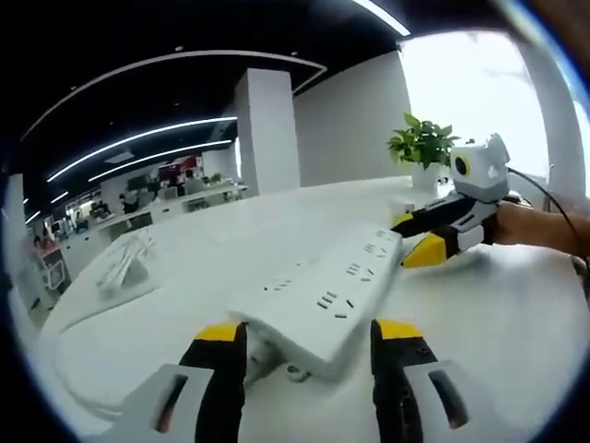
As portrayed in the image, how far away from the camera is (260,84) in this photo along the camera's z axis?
231.6 cm

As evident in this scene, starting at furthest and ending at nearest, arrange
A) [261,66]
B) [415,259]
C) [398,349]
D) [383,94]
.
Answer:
1. [261,66]
2. [383,94]
3. [415,259]
4. [398,349]

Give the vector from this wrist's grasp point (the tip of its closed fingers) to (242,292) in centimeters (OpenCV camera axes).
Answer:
(-6.5, 1.6, 7.6)

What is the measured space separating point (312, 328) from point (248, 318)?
1.61 inches

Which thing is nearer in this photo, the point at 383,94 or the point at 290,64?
the point at 383,94

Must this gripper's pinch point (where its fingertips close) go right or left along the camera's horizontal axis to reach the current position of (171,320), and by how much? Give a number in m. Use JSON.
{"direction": "left", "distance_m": 0.133}

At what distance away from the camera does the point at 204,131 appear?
4.292 meters

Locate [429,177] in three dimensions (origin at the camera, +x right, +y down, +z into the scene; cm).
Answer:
(55.9, -24.1, 71.7)

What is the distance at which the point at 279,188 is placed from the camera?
294.8 centimetres

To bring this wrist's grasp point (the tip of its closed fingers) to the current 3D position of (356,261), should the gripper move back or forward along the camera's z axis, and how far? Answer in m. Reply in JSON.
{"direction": "forward", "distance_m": 0.038}

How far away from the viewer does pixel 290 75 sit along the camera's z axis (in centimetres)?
263.1

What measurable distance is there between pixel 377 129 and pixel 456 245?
2.676m

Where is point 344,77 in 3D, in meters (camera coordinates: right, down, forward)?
(0.638, -2.427, 2.329)

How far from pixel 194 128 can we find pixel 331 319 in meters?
5.723

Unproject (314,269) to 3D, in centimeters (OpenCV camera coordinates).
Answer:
(0.9, 3.0, 15.3)

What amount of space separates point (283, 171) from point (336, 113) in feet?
4.331

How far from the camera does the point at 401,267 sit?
8.15 inches

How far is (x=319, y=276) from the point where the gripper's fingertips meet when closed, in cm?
2.9

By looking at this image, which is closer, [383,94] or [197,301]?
[197,301]

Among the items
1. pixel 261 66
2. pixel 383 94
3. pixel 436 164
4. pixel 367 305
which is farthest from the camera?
pixel 261 66

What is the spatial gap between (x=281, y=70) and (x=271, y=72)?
0.204 m

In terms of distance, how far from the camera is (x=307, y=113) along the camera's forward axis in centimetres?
325.7

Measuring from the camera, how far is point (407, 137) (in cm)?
75.8

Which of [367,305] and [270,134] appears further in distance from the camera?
[270,134]

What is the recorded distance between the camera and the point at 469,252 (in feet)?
0.675

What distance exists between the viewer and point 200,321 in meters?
0.153

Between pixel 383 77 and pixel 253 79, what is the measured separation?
1.885 m
